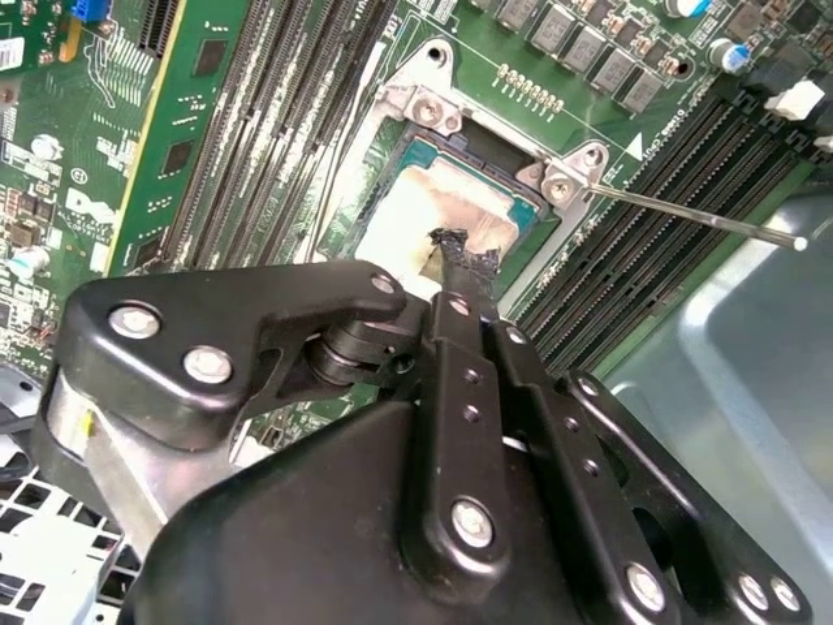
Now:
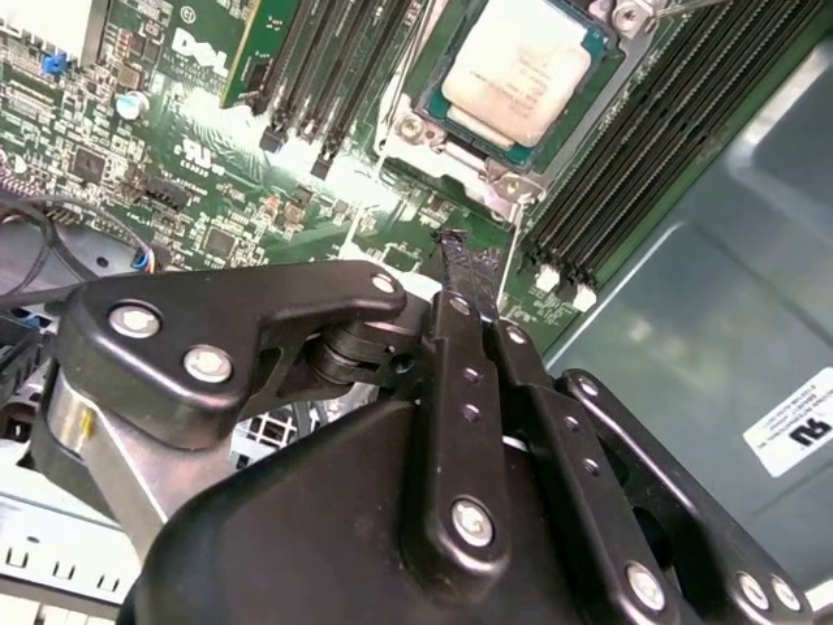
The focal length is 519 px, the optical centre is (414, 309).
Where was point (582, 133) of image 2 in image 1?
[519, 290]
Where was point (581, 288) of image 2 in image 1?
hidden
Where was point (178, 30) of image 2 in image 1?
[71, 190]
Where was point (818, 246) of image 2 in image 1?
[756, 479]
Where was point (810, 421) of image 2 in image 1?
out of view
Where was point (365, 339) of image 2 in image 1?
moved
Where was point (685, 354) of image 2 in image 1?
hidden
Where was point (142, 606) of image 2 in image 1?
on the gripper
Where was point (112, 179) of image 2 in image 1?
[20, 323]
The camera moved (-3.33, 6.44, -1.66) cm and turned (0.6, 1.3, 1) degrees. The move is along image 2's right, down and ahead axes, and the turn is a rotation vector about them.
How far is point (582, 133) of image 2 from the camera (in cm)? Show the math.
Match in image 1: (519, 290)
Lens distortion: small
Corrected for the turn = (519, 290) rotated by (-0.6, -1.3, -1) degrees = (506, 294)
Shift in y = 294 - 133 = 161 px
Pixels from centre = 294 - 309 = -15 px
Depth = (focal length * move down - pixels from centre * move ahead) / shift = (519 * 6.44 - (-15) * (-1.66)) / 161 = (3342.36 - 24.9) / 161 = 3317.46 / 161 = 20.6 cm
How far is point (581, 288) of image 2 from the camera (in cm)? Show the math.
Match in image 1: hidden, so can't triangulate
Estimated depth ~ 22.6 cm
